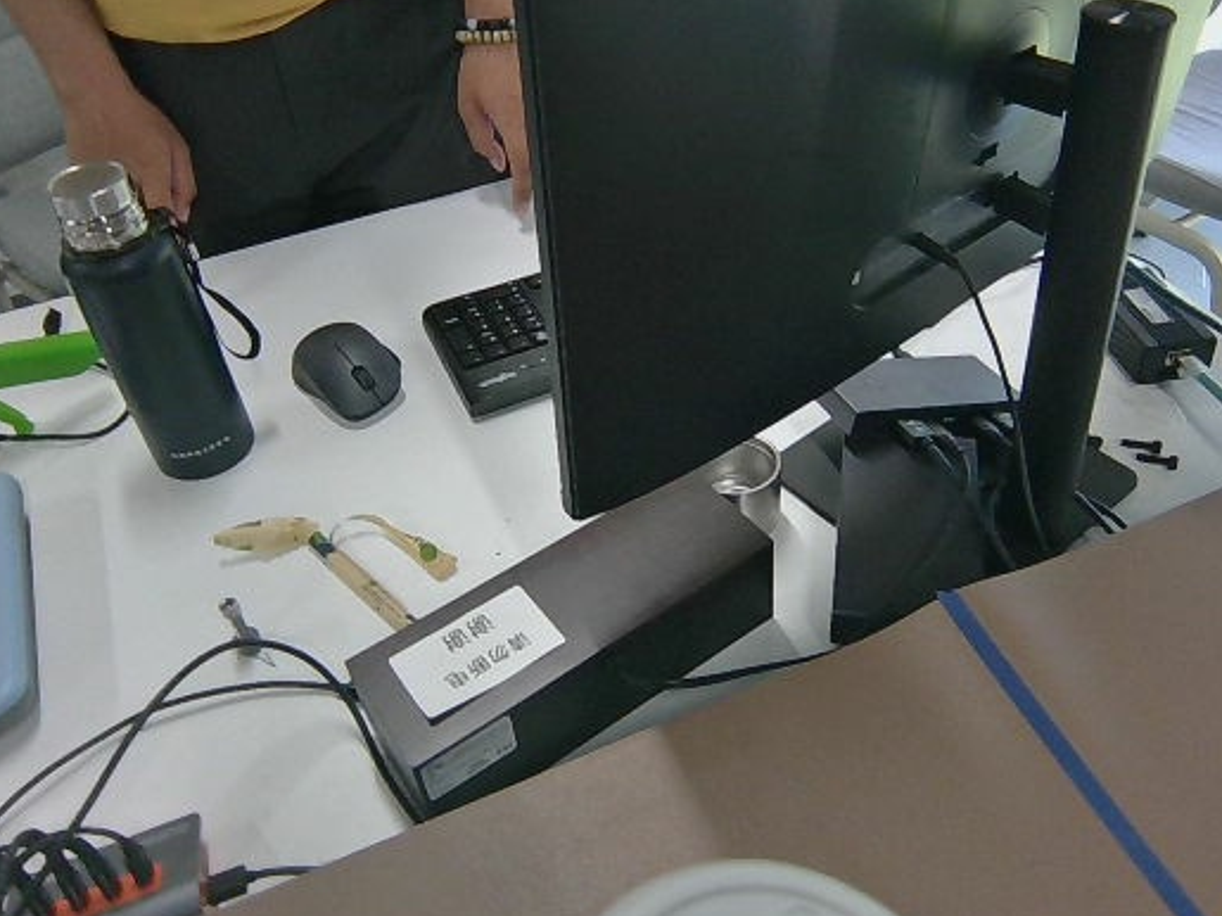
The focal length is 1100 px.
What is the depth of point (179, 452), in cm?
76.6
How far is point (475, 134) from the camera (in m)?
1.04
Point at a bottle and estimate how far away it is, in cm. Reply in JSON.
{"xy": [124, 262], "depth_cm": 67.6}
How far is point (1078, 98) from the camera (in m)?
0.51
